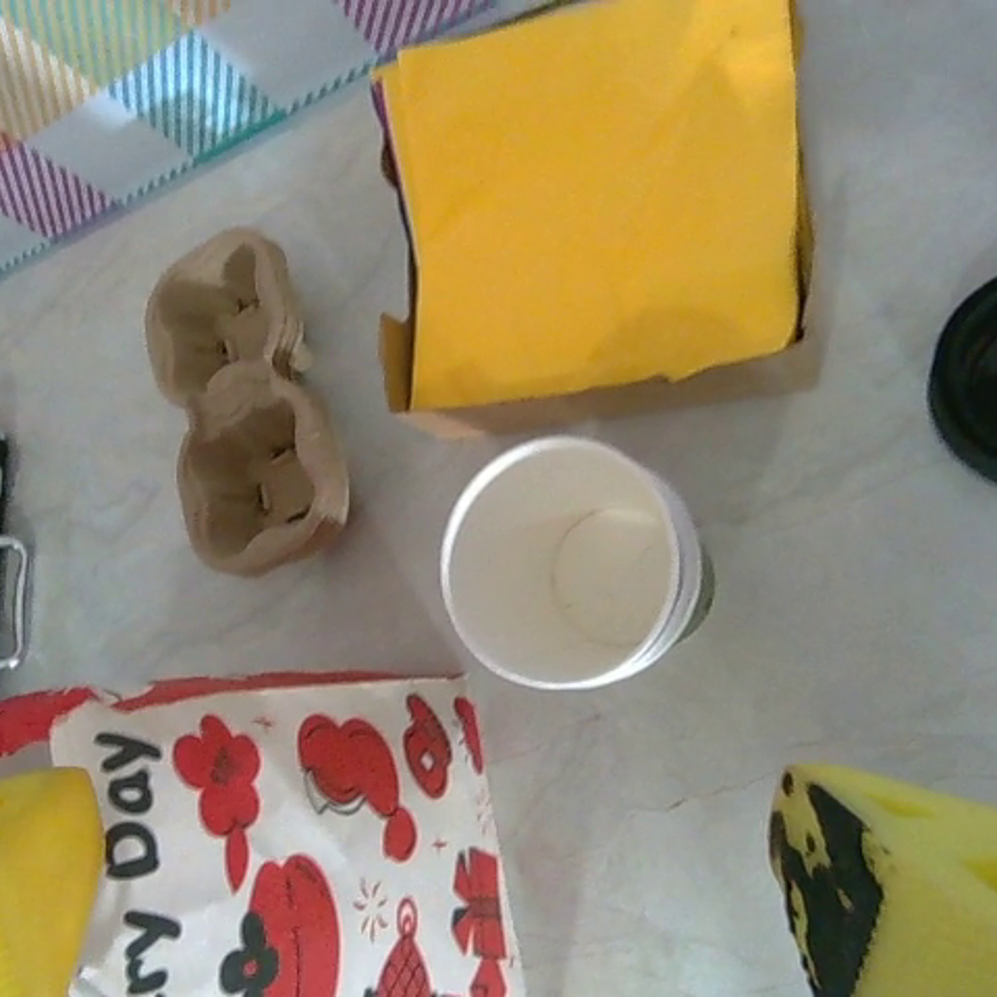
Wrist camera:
The cardboard cup carrier is not as close as the takeout coffee cup to which side edge of the photo, left or right?
[A] left
[B] right

[B] right

If the cardboard cup carrier must leave the photo by the nearest side, which way does it travel, left or right?
[A] left
[B] right

[A] left

Looking through the wrist camera, on which side of the gripper would you not find the takeout coffee cup: left or right?
[A] right
[B] left

[B] left

